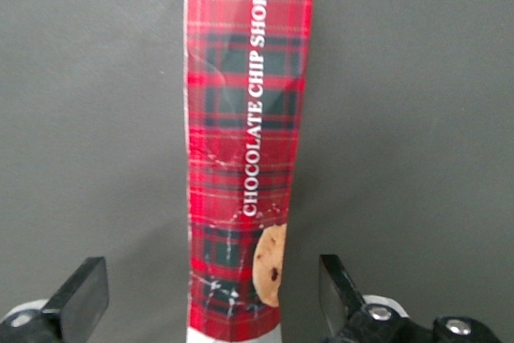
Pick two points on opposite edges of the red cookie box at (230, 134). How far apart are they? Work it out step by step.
Physical span: about 3.9 cm
Opposite edges: (185, 133), (298, 136)
Apparent span = sqrt((298 - 185)^2 + (136 - 133)^2) = 113 px
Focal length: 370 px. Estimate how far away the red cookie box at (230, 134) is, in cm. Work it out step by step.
Depth = focal length * physical span / apparent span = 370 * 3.9 / 113 = 12.8 cm
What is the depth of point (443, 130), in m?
0.216
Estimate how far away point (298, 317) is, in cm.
22.9
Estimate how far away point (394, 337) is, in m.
0.093
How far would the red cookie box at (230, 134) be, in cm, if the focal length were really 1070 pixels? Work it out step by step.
Depth = focal length * physical span / apparent span = 1070 * 3.9 / 113 = 36.9 cm
